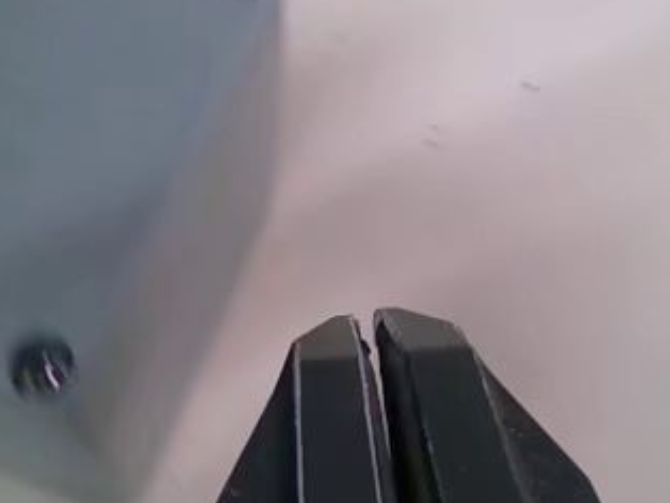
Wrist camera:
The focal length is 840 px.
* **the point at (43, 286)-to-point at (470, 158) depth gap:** 0.079 metres
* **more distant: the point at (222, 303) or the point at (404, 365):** the point at (222, 303)
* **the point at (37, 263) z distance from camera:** 0.093 metres
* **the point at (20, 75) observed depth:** 0.104 metres
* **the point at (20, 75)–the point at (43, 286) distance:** 0.029 metres
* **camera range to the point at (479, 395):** 0.077 metres
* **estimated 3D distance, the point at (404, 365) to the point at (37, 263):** 0.043 metres
